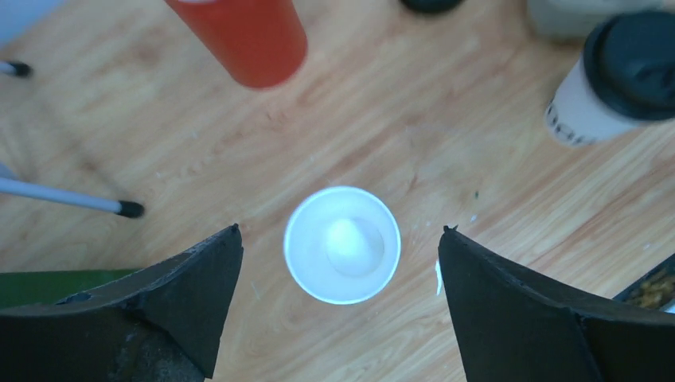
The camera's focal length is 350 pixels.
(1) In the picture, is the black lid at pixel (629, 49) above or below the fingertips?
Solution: above
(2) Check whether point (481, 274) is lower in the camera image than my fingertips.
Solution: yes
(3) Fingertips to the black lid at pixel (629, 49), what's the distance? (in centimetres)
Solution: approx. 26.4 cm
